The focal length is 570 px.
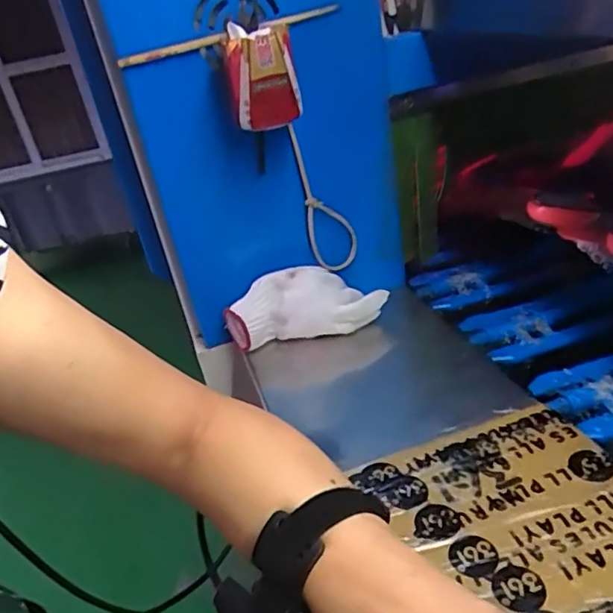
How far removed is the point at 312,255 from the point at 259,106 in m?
0.214

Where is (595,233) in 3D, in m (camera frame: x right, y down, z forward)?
(0.350, -0.089, 0.695)

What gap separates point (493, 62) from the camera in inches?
26.41

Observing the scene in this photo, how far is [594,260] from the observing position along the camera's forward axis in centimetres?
75.8

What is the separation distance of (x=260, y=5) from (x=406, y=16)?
192 millimetres

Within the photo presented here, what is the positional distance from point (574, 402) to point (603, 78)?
49.8cm

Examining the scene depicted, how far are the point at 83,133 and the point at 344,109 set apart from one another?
2209 mm

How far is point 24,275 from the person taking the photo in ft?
0.917

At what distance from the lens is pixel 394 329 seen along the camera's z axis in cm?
68.4

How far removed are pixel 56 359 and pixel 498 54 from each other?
0.604m

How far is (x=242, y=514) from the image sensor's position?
0.323m

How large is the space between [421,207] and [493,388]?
0.328 metres

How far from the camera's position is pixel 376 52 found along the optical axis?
2.146ft

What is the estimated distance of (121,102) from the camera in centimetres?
60.9

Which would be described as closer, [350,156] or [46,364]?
[46,364]

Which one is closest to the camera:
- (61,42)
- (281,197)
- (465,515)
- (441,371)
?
(465,515)

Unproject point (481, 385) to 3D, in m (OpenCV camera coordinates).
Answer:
(0.173, 0.078, 0.568)

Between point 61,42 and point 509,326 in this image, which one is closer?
point 509,326

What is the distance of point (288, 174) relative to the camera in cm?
65.3

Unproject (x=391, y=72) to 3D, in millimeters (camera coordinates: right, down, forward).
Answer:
(96, -263, 647)

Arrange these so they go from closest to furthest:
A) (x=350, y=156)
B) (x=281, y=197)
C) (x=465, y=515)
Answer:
1. (x=465, y=515)
2. (x=281, y=197)
3. (x=350, y=156)

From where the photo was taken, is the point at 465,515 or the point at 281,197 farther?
the point at 281,197

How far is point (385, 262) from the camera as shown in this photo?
30.77 inches
